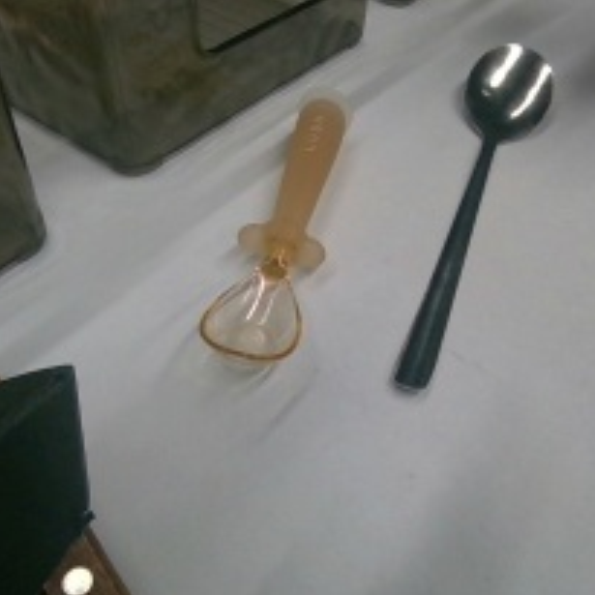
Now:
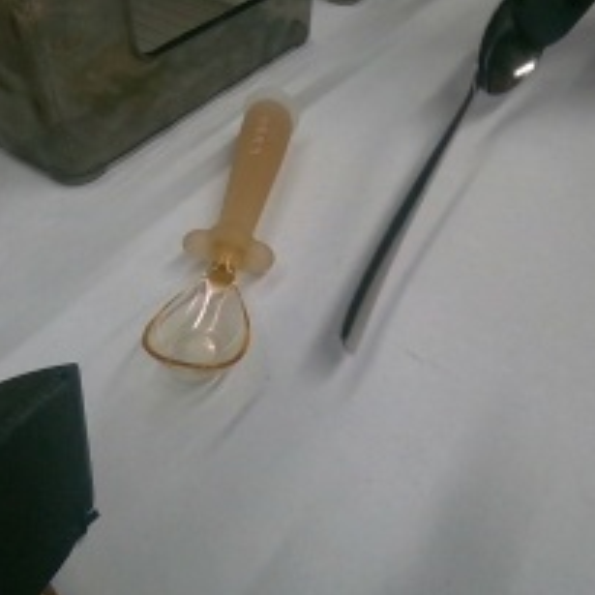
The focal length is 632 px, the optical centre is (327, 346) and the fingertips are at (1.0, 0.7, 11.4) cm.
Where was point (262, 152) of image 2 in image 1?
[316, 150]
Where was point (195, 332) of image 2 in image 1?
[248, 323]
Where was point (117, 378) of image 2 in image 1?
[172, 364]
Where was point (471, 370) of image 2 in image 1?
[514, 373]
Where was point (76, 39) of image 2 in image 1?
[144, 35]
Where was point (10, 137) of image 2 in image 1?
[73, 127]
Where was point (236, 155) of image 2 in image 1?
[291, 152]
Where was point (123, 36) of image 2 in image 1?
[188, 33]
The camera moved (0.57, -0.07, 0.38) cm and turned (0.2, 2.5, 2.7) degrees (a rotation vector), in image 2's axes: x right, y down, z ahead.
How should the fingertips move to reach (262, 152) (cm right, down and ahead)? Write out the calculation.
In image 1: (316, 150)
Lens distortion: small
Corrected for the turn = (316, 150) rotated by (-0.2, -2.5, -2.7) degrees = (279, 153)
Disparity in x = 279 - 262 = 17 px
Pixels from centre = 279 - 327 = -48 px
Depth = (focal length * move right - pixels from centre * move ahead) / disparity = (632 * 0.57 - (-48) * 0.38) / 17 = (360.24 - (-18.24)) / 17 = 378.48 / 17 = 22.3 cm
Right of the camera = (x - centre x) * depth / focal length = (262 - 327) * 22.3 / 632 = -2.3 cm
Down from the camera = (y - centre y) * depth / focal length = (152 - 346) * 22.3 / 632 = -6.8 cm
Offset = (right, down, depth) - fingertips = (-2.3, -6.8, 22.3) - (1.0, 0.7, 11.4) = (-3.3, -7.5, 10.9) cm
If I closed now, would that point be between the fingertips? no
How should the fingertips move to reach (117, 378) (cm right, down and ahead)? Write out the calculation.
In image 1: (172, 364)
Lens distortion: small
Corrected for the turn = (172, 364) rotated by (-0.2, -2.5, -2.7) degrees = (144, 374)
Disparity in x = 144 - 117 = 27 px
Pixels from centre = 144 - 327 = -183 px
Depth = (focal length * move right - pixels from centre * move ahead) / disparity = (632 * 0.57 - (-183) * 0.38) / 27 = (360.24 - (-69.54)) / 27 = 429.78 / 27 = 15.9 cm
Right of the camera = (x - centre x) * depth / focal length = (117 - 327) * 15.9 / 632 = -5.3 cm
Down from the camera = (y - centre y) * depth / focal length = (378 - 346) * 15.9 / 632 = 0.8 cm
Offset = (right, down, depth) - fingertips = (-5.3, 0.8, 15.9) - (1.0, 0.7, 11.4) = (-6.3, 0.1, 4.5) cm
If I closed now, would that point be between the fingertips? no
